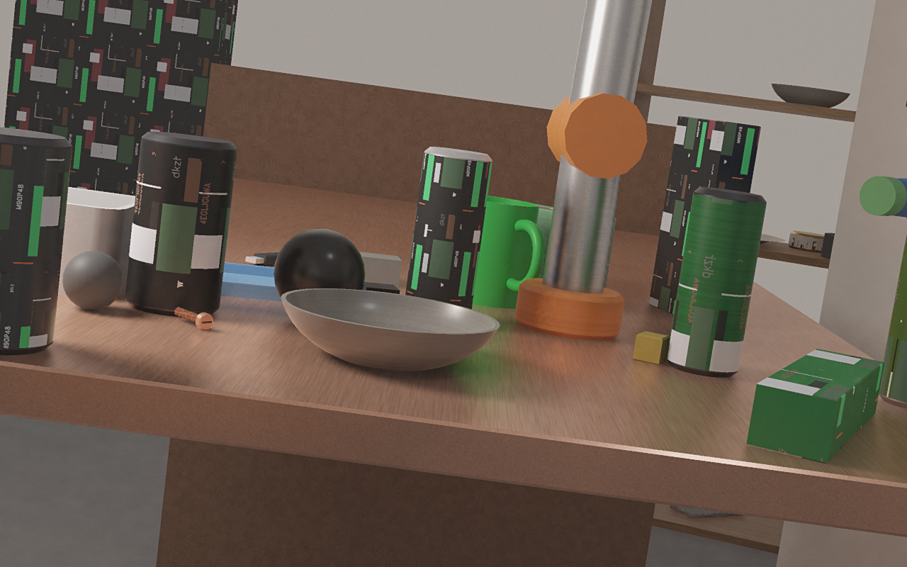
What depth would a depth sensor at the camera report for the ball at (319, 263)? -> 957 mm
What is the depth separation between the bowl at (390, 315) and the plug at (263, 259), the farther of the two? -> 280 mm
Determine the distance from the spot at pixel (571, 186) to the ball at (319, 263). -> 227 mm
